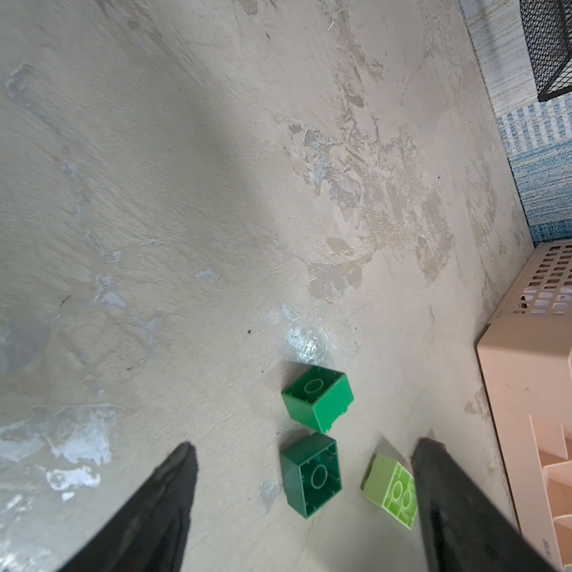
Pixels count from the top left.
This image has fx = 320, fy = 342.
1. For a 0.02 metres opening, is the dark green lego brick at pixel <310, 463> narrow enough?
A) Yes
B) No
B)
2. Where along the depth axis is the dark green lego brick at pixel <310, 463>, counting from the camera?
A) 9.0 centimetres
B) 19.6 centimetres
B)
